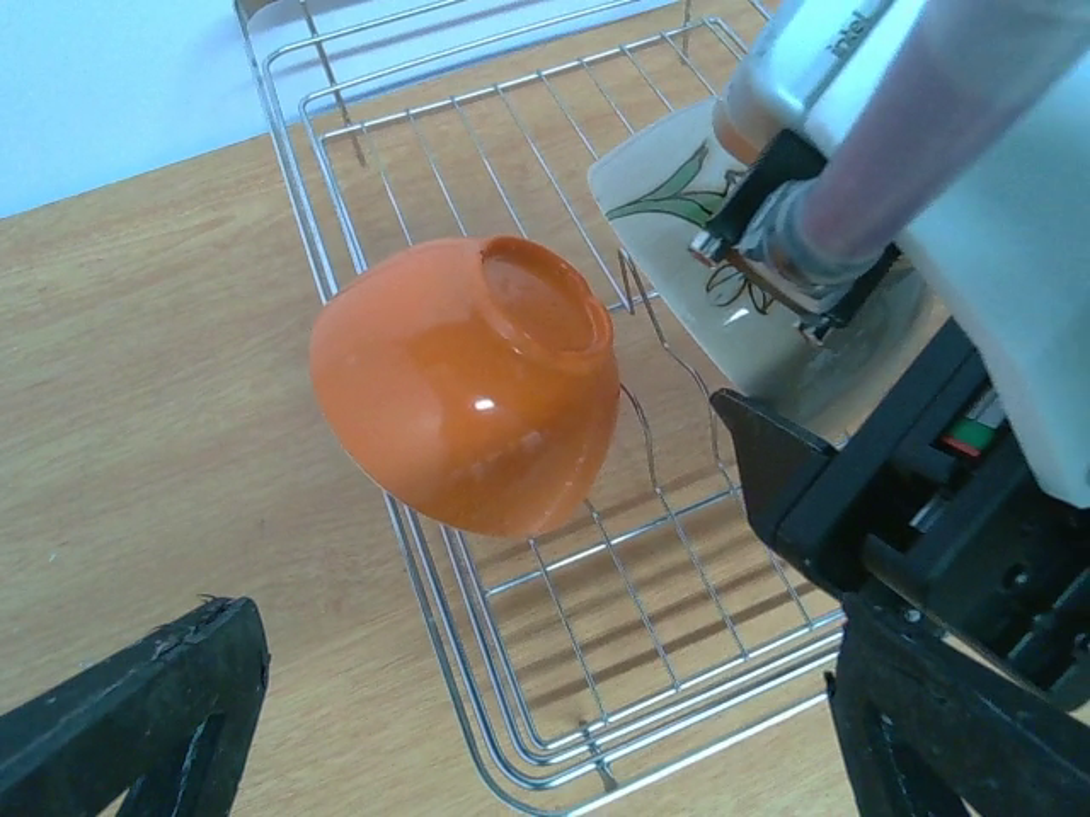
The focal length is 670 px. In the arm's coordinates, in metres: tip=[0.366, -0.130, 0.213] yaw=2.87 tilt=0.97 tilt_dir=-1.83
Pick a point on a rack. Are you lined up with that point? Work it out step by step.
Rack: at (615, 647)
Going straight down, the gripper lands at: (559, 732)
Offset right in the picture ≈ 0.024 m
Offset up in the picture ≈ 0.034 m
Picture right, in the arm's axes = (cos(yaw), sin(yaw)) = (cos(2.87), sin(2.87)) = (-0.963, 0.268)
Picture up, in the arm's axes = (-sin(yaw), cos(yaw)) = (-0.268, -0.963)
Move = offset right * picture right + offset up * picture up = 0.024 * (-0.963, 0.268) + 0.034 * (-0.268, -0.963) = (-0.032, -0.026) m
New position = tip + move = (0.366, -0.130) + (-0.032, -0.026) = (0.334, -0.156) m
Distance to move = sqrt((-0.032)^2 + (-0.026)^2) = 0.041 m
Lined up (within 0.02 m)? 0.041 >= 0.02, so no
